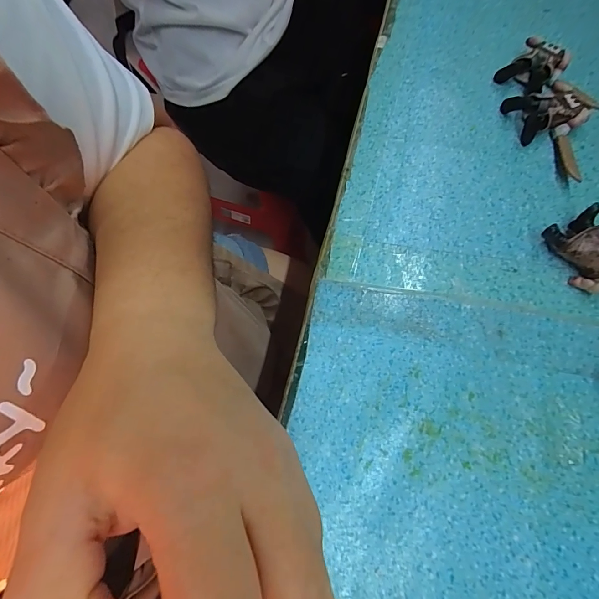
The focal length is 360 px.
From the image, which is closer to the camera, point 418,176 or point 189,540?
point 189,540

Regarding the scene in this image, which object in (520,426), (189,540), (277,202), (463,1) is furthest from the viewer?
(277,202)

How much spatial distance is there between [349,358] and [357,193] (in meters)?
0.118

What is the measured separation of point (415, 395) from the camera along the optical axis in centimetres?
20.1

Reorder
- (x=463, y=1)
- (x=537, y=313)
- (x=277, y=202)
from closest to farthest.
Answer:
1. (x=537, y=313)
2. (x=463, y=1)
3. (x=277, y=202)

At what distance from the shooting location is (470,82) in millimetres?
293

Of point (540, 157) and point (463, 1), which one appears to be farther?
point (463, 1)

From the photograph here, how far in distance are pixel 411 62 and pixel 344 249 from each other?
0.625ft

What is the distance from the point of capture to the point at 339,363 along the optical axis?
210mm

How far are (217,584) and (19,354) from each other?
0.119 meters

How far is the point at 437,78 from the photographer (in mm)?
295

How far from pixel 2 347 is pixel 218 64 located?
1.712ft

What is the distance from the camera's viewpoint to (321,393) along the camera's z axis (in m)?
0.204

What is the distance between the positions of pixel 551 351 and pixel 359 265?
0.122m

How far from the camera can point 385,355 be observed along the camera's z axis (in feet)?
0.694

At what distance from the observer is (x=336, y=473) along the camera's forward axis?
0.187 metres

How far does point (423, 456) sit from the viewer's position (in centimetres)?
19.0

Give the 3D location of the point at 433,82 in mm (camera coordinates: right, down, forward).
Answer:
(109, -177, 294)

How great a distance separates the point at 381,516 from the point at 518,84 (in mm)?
326

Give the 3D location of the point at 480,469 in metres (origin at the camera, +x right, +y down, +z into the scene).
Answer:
(0.095, 0.089, 0.188)

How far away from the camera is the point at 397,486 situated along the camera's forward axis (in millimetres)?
185

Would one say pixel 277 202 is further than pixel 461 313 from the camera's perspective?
Yes

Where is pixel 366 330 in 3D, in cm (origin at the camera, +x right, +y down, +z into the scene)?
(4.0, 1.9, 21.7)
